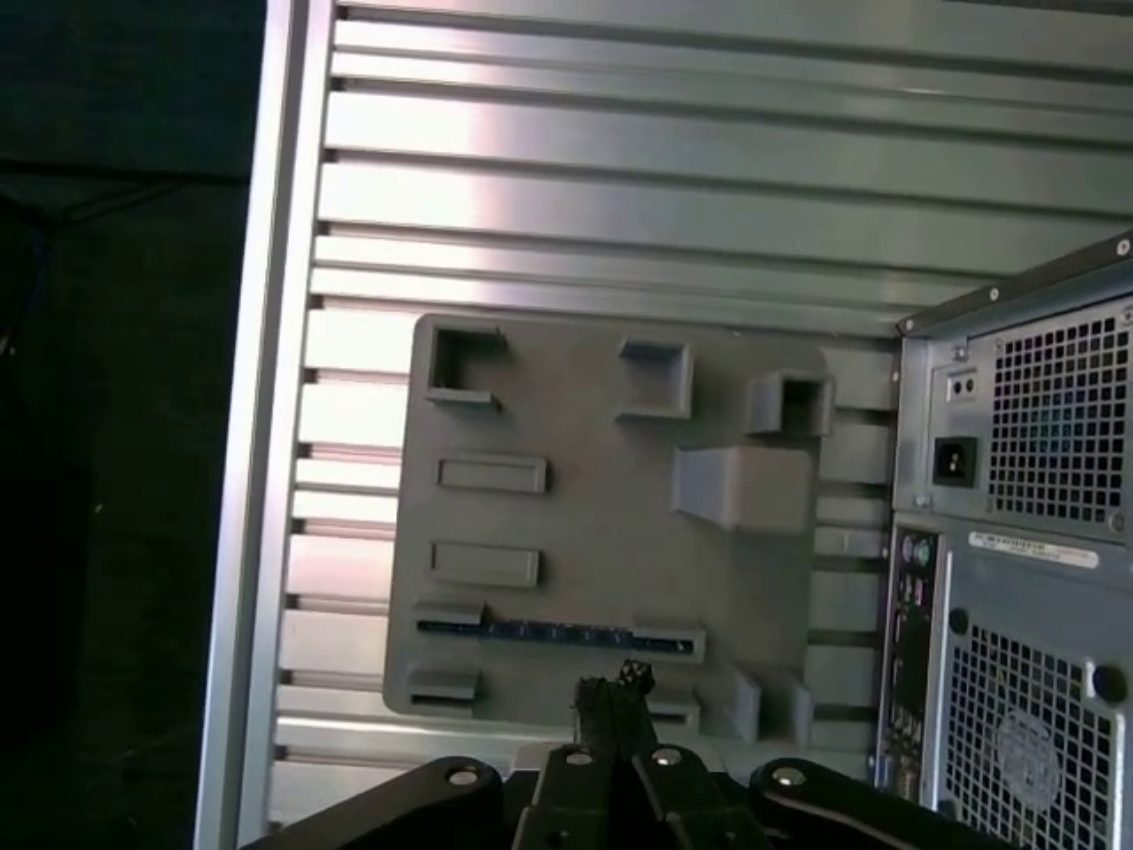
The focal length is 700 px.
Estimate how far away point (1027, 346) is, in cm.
29.2
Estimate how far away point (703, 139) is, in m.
0.38
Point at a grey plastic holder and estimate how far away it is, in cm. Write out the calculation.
Location: (604, 512)
Edge pixels: (398, 510), (813, 542)
Apparent size = √((813 - 398)² + (542 - 510)²) = 416 px
Physical size ≈ 21.7 cm
Depth = focal length × physical size / apparent size = 700 × 21.7 / 416 = 36.5 cm
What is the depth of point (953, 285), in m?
0.38
